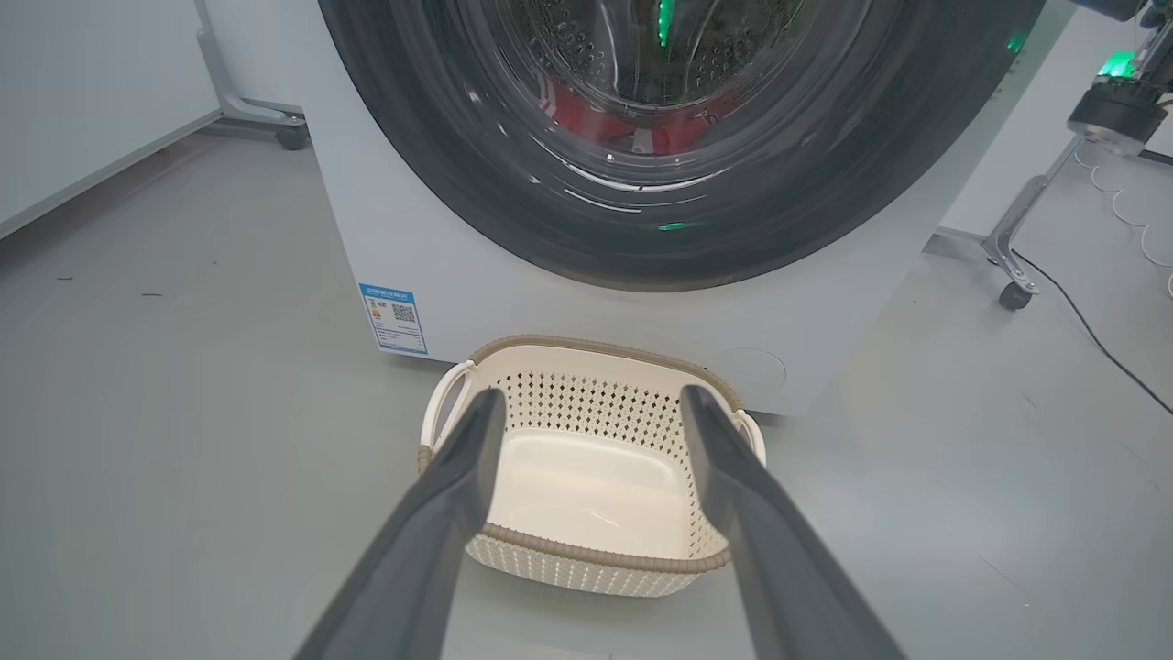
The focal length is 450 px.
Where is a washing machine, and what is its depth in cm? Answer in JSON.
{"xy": [653, 175], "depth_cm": 38.8}
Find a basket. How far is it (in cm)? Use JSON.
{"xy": [597, 528], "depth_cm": 47.6}
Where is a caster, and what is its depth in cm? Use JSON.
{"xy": [1012, 299], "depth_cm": 91.0}
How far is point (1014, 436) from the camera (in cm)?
65.5
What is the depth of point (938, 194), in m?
0.367
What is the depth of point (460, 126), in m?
0.357
